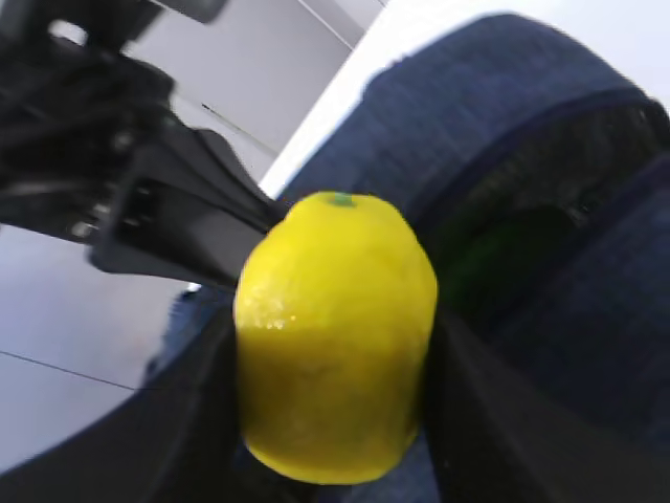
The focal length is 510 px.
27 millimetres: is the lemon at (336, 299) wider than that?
Yes.
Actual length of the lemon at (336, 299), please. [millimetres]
Approximately 63 millimetres.
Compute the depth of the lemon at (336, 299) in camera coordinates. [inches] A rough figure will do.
Approximately 4 inches.
